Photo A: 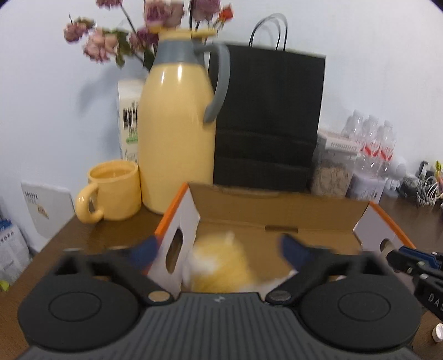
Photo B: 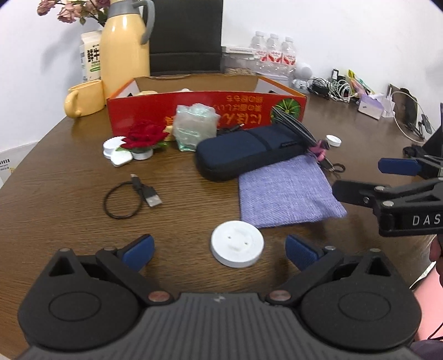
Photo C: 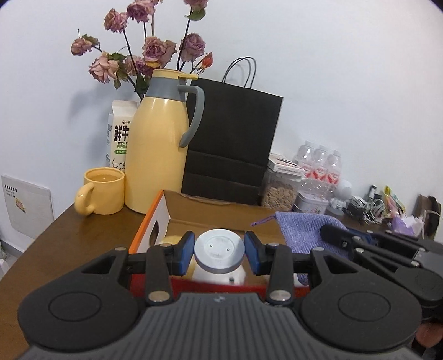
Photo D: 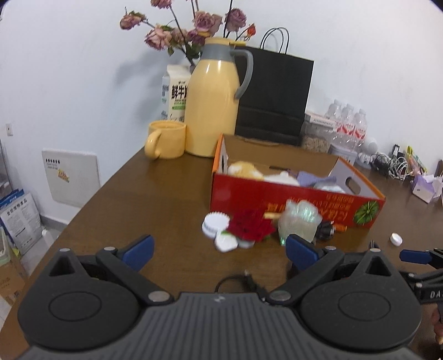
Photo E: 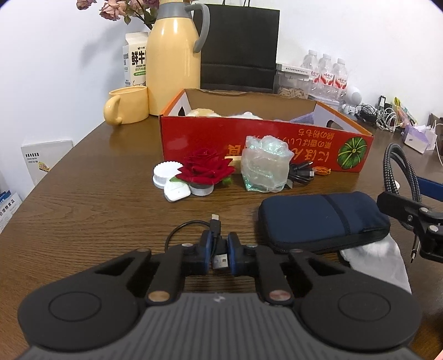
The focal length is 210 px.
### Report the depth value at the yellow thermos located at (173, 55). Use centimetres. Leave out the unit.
38.9

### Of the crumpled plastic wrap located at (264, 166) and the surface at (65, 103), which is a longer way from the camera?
surface at (65, 103)

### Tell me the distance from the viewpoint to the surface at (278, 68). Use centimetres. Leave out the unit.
51.4

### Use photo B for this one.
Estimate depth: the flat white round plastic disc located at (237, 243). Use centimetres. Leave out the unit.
15.1

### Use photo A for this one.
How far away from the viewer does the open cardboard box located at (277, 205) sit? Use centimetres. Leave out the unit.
31.5

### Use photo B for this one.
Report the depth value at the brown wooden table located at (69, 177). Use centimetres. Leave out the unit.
21.8

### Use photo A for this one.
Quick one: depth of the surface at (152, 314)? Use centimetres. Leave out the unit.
4.9

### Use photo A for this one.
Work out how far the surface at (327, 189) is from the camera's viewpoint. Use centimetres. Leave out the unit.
45.2

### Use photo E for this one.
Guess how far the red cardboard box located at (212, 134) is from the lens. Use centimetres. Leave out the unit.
25.5

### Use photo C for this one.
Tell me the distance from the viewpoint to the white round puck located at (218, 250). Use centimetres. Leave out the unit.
14.2

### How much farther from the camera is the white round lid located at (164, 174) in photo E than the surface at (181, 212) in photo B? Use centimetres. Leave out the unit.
4.5

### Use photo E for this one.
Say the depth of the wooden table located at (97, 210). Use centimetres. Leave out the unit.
20.0

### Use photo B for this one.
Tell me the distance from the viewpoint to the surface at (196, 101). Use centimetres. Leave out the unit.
28.4

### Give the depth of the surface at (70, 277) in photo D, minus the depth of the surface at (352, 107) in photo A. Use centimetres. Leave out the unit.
-42.5

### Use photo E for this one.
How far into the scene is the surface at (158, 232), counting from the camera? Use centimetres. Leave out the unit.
18.3

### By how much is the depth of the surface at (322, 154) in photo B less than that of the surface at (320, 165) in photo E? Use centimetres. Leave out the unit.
4.9

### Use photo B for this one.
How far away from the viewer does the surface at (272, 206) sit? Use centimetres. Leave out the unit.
18.1

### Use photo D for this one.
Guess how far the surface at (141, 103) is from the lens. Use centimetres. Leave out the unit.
72.0

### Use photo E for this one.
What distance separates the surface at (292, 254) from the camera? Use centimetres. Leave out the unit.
8.8

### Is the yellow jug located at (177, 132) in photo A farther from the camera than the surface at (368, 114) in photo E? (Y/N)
N

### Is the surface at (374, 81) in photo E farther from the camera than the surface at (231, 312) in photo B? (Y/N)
Y

